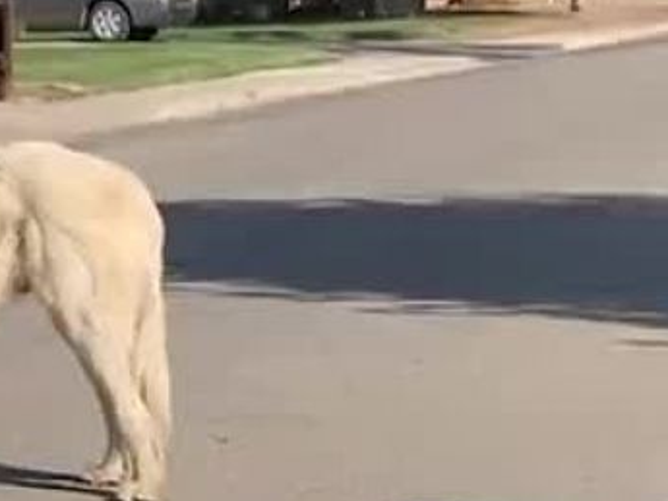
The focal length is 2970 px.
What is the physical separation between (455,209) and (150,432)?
28.8 ft

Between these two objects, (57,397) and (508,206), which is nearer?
(57,397)

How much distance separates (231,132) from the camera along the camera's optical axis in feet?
82.2

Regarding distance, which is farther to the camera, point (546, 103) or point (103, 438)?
point (546, 103)

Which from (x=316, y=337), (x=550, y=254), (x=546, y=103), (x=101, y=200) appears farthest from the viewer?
(x=546, y=103)

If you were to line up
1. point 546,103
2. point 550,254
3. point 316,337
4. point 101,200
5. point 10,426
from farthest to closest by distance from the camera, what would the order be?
1. point 546,103
2. point 550,254
3. point 316,337
4. point 10,426
5. point 101,200

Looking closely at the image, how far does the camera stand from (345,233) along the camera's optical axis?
635 inches

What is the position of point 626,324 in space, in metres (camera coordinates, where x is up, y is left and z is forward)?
(-0.31, -1.23, 12.58)

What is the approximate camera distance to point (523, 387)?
10886mm

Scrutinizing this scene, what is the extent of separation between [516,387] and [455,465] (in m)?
1.53

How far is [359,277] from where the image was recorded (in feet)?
46.5

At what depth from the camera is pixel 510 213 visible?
16984 millimetres

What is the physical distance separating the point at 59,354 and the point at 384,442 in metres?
2.32

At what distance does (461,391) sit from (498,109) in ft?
53.0

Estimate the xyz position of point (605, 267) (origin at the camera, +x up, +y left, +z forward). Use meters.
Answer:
(-0.09, -1.31, 14.42)

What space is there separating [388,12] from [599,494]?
143 ft

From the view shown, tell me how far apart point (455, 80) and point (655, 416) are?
77.2ft

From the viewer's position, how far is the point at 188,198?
18.3 metres

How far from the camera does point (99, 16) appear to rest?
45.3 m

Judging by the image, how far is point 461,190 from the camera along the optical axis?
18.5 m

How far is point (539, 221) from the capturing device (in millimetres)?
16488

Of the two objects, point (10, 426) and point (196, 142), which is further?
point (196, 142)

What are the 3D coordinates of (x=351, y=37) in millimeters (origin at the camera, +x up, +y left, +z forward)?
(3202, -259, 44795)
